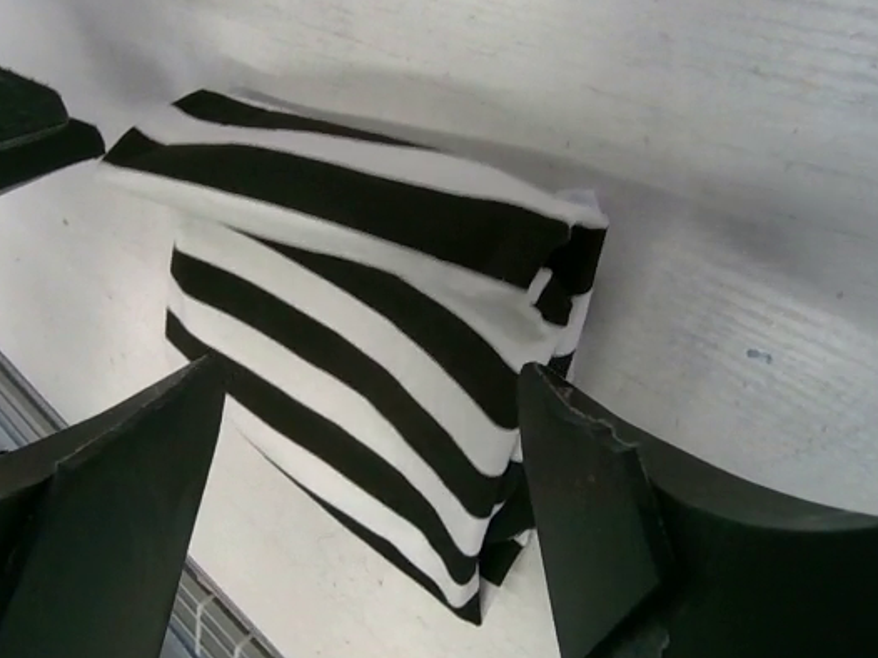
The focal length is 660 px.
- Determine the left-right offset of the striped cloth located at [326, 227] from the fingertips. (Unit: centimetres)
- 1.6 cm left
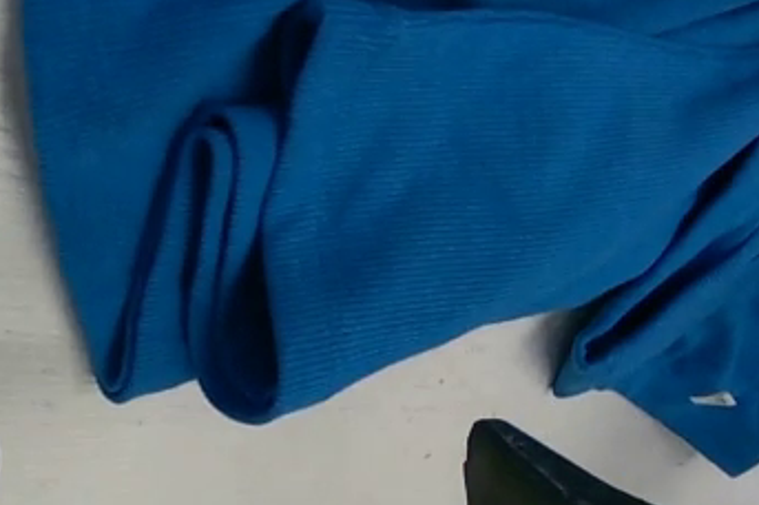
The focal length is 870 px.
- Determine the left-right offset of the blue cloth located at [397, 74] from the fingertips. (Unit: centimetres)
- 3.6 cm right
